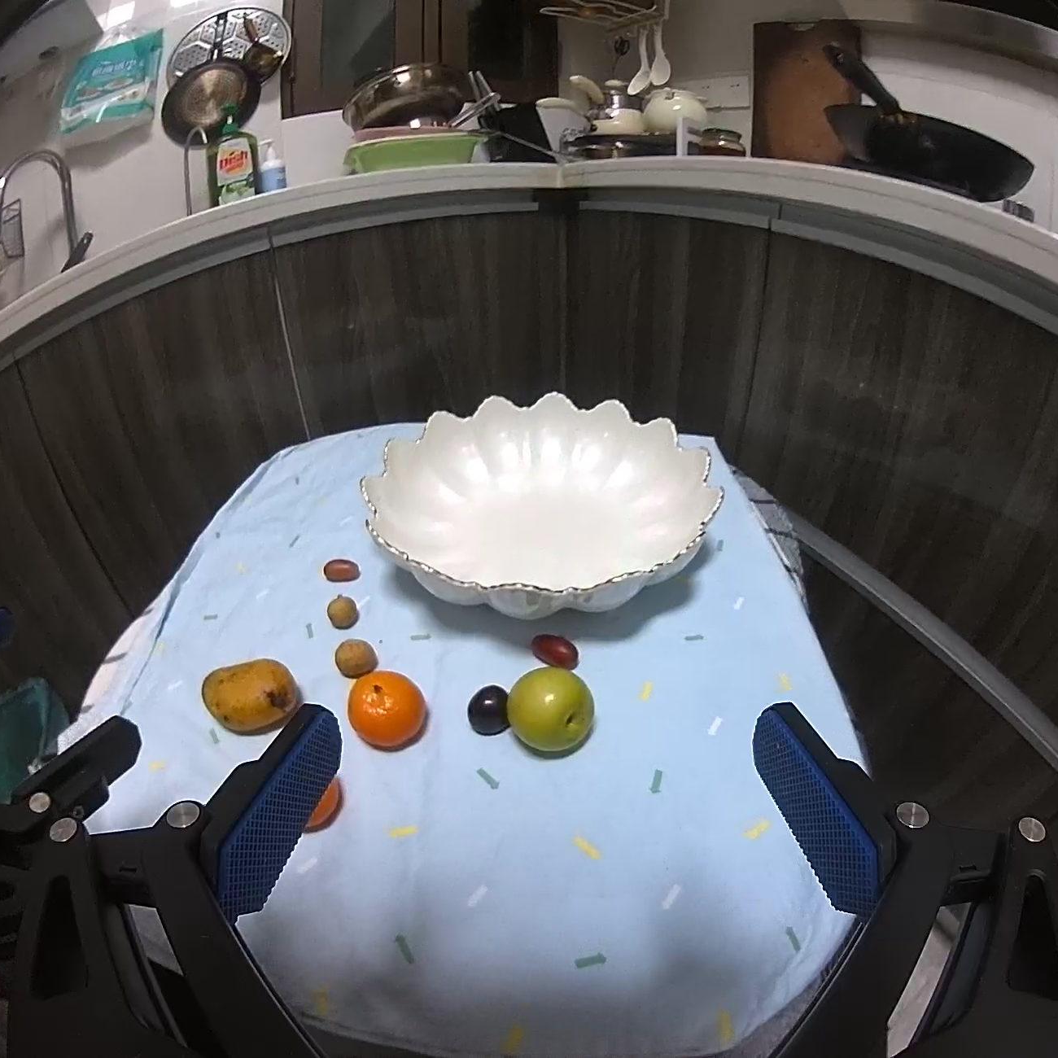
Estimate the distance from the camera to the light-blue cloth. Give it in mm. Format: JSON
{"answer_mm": 216}
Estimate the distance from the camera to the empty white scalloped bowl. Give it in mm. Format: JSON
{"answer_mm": 313}
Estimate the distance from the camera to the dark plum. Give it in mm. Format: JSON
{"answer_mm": 280}
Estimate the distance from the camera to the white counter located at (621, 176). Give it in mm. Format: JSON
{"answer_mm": 501}
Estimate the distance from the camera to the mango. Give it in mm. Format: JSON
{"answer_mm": 265}
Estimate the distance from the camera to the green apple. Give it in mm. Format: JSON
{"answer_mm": 257}
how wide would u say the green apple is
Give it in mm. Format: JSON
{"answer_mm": 48}
